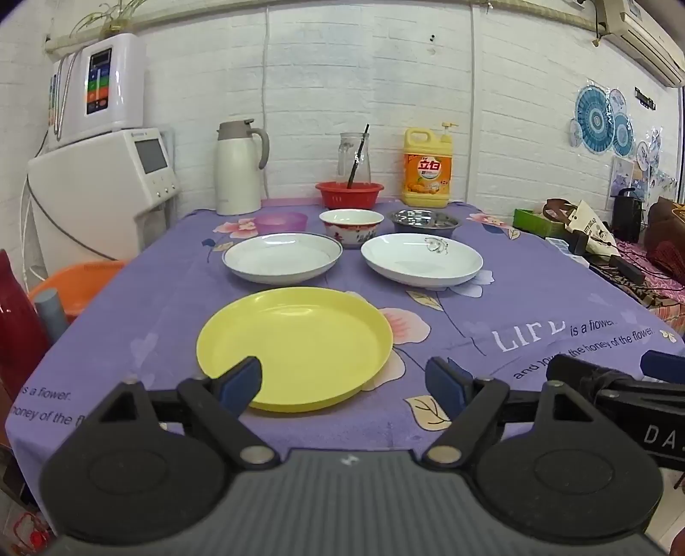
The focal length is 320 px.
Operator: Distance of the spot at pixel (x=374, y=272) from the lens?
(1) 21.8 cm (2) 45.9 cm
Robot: 2
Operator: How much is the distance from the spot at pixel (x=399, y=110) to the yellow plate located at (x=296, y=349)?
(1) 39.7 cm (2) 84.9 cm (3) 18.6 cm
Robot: 2
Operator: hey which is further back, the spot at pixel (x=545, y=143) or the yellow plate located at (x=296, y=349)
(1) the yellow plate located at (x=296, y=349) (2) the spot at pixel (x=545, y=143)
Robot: 2
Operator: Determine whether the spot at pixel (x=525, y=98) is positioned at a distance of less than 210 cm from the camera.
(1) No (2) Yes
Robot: 2
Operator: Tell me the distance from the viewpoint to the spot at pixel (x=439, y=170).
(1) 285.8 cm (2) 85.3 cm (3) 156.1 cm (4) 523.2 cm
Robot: 2
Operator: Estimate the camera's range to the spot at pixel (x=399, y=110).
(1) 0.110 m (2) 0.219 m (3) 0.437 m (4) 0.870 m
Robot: 4
